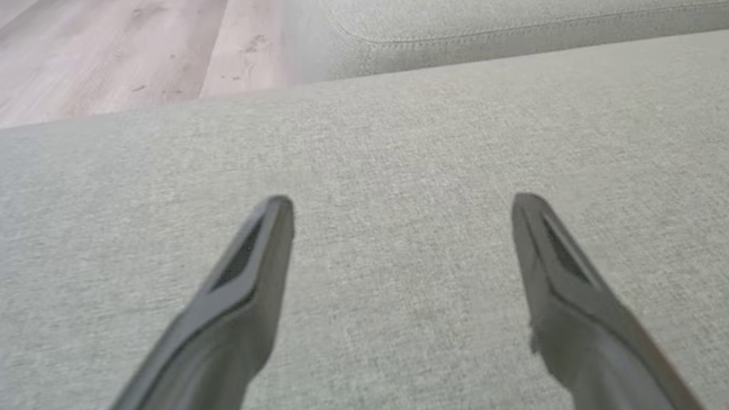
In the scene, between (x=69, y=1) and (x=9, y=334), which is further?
(x=69, y=1)

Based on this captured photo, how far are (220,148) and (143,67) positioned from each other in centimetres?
126.9

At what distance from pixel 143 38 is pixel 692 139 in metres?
1.635

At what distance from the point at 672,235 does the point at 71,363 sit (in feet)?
0.672

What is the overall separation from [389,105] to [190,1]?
5.936 feet

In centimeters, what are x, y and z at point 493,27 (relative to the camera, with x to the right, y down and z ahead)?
(12.9, -17.8, 53.1)

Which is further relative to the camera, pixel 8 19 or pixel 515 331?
pixel 8 19

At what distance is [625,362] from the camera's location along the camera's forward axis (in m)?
0.067

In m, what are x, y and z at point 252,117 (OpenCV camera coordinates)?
(-0.064, -0.051, 0.318)

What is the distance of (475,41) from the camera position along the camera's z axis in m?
0.527

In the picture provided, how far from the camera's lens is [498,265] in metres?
0.188

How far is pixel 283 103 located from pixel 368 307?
185mm

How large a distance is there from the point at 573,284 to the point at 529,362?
86 mm

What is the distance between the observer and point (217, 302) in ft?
0.256

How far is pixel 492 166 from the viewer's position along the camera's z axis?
23.6 cm

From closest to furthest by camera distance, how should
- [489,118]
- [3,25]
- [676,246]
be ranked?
1. [676,246]
2. [489,118]
3. [3,25]

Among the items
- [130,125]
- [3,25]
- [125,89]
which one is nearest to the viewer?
[130,125]

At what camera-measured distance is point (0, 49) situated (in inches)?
63.55

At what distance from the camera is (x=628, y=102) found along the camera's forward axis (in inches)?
10.88

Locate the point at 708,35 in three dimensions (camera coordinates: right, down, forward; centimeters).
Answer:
(25.8, -12.7, 38.5)

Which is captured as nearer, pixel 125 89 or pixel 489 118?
pixel 489 118

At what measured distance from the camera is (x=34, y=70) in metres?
1.446

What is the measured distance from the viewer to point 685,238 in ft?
0.619
